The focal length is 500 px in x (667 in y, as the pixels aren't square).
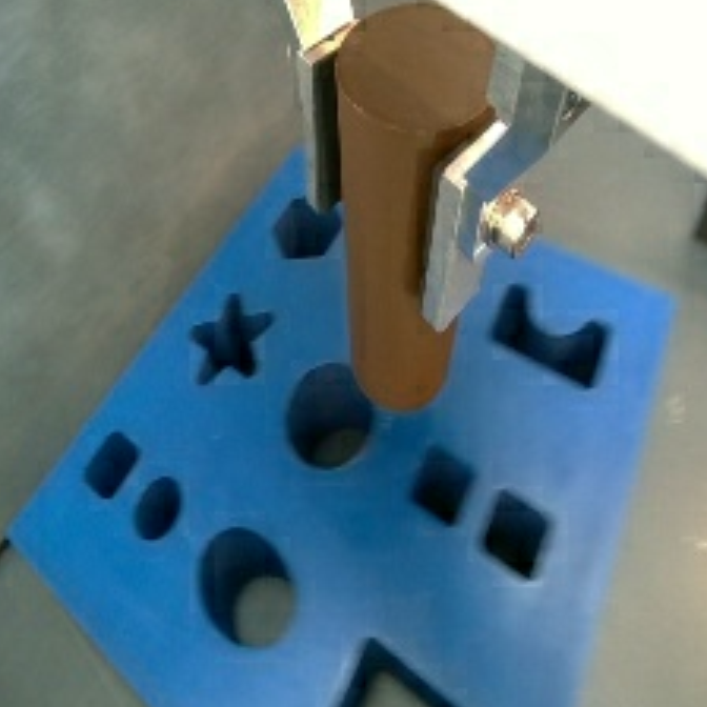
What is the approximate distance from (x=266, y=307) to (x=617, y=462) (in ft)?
0.574

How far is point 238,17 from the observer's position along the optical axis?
35.3 centimetres

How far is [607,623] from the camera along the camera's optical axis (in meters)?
0.222

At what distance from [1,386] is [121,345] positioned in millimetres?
65

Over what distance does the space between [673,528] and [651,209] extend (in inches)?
6.67

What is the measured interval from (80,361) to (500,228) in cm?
27.4

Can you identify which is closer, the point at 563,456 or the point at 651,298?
the point at 563,456

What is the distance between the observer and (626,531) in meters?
0.238

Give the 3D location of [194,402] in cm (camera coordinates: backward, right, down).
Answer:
(-24.4, -7.8, 1.8)

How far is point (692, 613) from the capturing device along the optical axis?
0.718ft

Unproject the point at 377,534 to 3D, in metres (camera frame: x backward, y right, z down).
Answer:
(-0.202, 0.010, 0.055)

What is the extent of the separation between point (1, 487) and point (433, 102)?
0.932ft

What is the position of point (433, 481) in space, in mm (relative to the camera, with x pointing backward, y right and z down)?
(-231, 38, 44)

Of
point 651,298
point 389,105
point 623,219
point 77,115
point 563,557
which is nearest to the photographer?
point 389,105

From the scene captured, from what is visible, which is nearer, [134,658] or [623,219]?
[134,658]

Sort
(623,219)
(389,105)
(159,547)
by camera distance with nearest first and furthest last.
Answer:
(389,105) < (159,547) < (623,219)

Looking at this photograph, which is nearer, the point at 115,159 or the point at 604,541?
the point at 604,541

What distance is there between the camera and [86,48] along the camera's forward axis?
0.302 metres

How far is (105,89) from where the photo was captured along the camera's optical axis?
307mm

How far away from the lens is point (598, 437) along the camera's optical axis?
20.8cm

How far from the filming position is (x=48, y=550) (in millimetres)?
219

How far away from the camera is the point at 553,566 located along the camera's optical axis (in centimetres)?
18.7

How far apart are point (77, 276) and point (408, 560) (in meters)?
0.235
